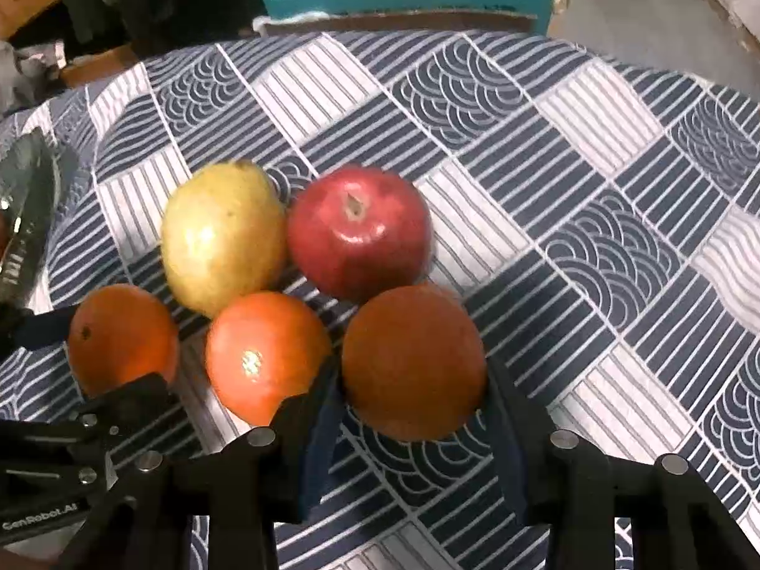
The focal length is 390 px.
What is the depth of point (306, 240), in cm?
17.1
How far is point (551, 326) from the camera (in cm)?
19.7
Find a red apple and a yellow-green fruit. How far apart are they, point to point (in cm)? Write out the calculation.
Red apple: pixel (360, 225), depth: about 16.5 cm
Yellow-green fruit: pixel (225, 219), depth: about 16.4 cm
Difference in the image plane: about 6.5 cm
Depth difference = 16.5 - 16.4 = 0.1 cm
Total distance = sqrt(difference in the image plane^2 + depth difference^2) = sqrt(6.5^2 + 0.1^2) = 6.5 cm
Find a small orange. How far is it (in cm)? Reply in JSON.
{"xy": [266, 343], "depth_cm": 14.6}
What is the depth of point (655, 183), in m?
0.22
